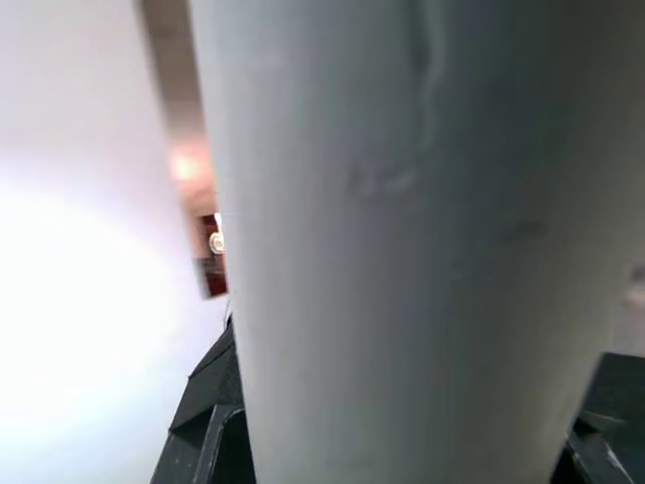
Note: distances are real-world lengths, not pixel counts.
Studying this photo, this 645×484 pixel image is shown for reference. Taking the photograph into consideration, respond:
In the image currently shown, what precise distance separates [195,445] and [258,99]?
50 mm

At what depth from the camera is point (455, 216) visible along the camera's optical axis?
43 millimetres

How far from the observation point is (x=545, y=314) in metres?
0.049

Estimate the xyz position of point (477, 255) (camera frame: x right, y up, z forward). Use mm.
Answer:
(16, -2, 44)

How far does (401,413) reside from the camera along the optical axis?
52 mm

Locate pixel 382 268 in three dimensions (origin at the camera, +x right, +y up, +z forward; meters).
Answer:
(0.006, -0.003, 0.046)

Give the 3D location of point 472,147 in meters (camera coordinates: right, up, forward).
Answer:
(0.015, 0.009, 0.041)

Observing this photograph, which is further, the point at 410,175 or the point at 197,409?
the point at 197,409

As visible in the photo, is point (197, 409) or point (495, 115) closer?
point (495, 115)

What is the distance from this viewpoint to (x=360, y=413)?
0.174 feet

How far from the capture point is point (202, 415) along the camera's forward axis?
2.49 inches

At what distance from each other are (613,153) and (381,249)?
0.027m

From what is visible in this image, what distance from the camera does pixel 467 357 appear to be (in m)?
0.049

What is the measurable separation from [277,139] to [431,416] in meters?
0.039

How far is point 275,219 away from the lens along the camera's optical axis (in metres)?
0.049

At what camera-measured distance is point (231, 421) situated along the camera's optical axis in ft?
0.201

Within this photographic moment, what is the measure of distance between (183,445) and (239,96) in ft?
0.166

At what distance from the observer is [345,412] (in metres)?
0.054
